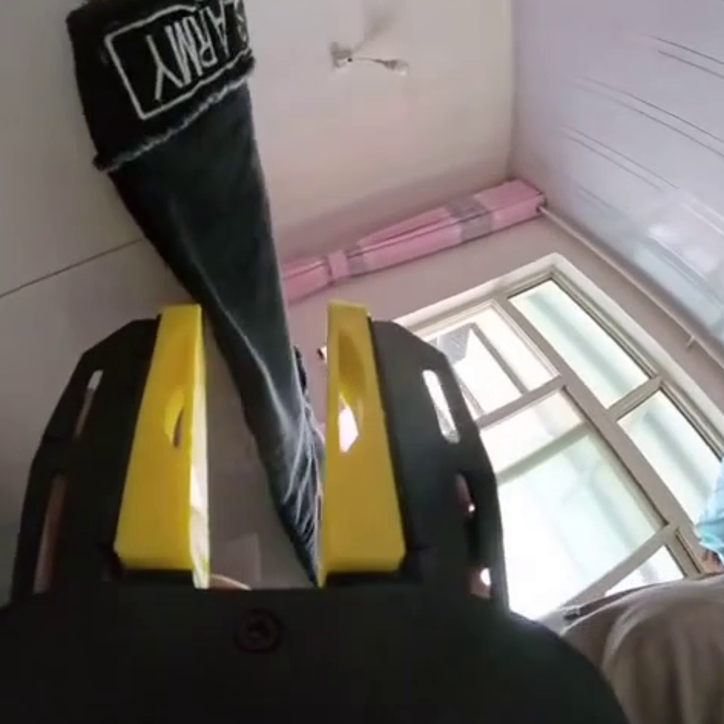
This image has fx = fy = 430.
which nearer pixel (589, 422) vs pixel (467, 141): pixel (589, 422)
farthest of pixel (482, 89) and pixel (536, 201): pixel (536, 201)
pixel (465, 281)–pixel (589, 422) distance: 4.6 feet
